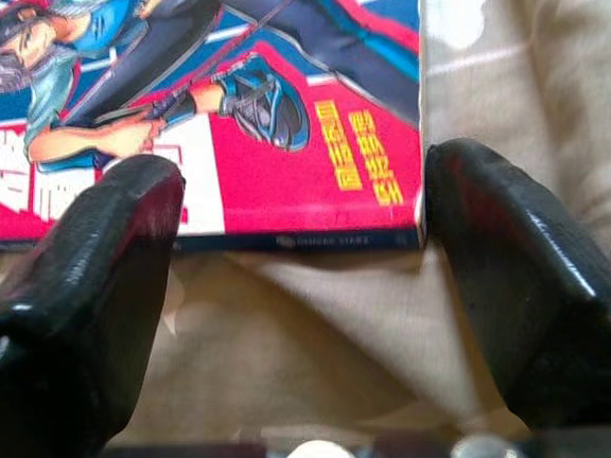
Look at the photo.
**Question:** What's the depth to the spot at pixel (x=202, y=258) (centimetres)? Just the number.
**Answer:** 11

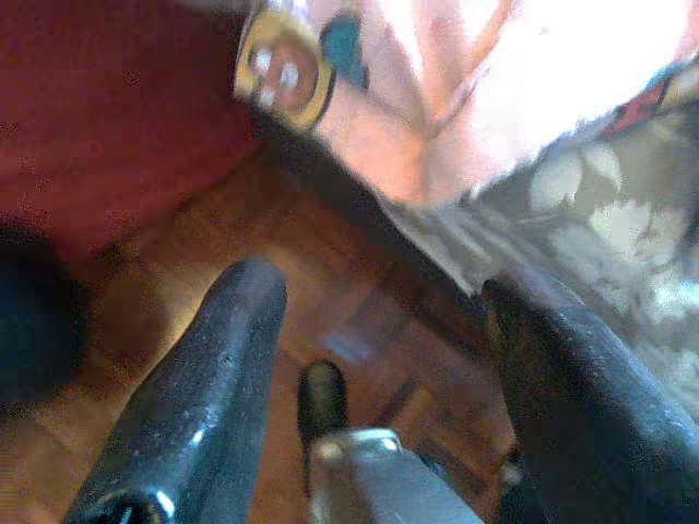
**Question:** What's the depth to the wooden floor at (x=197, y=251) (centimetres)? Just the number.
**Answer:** 67

